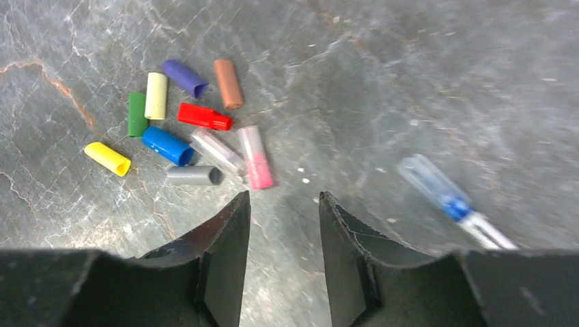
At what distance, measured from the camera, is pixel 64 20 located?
225 millimetres

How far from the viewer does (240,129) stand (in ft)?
0.596

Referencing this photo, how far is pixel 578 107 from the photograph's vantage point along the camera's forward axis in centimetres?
15.6

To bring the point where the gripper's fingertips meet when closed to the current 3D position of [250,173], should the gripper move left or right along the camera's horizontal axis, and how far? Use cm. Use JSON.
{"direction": "left", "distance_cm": 2.2}

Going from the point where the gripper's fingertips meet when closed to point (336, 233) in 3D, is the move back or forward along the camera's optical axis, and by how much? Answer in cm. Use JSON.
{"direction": "back", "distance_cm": 5.7}

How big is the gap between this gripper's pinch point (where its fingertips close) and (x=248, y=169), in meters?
0.049

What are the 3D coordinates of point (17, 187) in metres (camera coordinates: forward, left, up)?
(0.228, 0.211, -0.018)

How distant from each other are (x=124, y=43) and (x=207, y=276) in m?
0.212

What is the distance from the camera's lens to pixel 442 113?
0.554 ft

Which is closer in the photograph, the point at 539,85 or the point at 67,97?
the point at 539,85

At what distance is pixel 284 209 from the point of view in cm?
18.5

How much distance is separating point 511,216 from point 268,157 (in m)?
0.141

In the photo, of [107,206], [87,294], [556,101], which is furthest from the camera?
[107,206]

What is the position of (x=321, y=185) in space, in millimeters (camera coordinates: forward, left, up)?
(181, -21, -13)

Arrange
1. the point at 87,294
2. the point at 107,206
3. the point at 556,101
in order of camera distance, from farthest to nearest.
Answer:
the point at 107,206
the point at 556,101
the point at 87,294

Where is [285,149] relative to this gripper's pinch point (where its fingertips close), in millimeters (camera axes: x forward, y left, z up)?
(37, 0, 26)

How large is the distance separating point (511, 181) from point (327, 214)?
11.8 centimetres

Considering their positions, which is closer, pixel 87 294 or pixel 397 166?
pixel 87 294

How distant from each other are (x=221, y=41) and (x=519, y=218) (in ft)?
0.682

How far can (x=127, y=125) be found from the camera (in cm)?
21.0

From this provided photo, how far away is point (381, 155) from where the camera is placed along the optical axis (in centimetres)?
17.5

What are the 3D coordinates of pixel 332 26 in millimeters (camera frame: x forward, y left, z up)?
(184, -28, 86)

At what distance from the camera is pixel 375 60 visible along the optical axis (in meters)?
0.177

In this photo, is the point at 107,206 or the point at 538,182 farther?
the point at 107,206

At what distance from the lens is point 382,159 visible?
0.174 metres

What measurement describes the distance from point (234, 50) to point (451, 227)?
17.3cm

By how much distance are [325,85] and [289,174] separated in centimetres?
6.0
